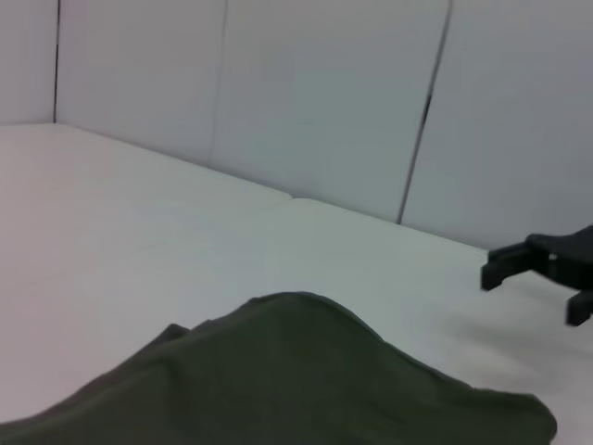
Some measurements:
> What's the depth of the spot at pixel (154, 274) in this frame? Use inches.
Somewhere near 21.8 in.
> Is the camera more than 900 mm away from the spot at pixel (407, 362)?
No.
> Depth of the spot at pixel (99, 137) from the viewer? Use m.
Estimated at 1.077 m.
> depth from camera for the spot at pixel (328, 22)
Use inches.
It's 32.4 in away.
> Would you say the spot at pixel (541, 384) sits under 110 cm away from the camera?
Yes.
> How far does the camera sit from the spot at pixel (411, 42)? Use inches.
I'd say 30.4 in.
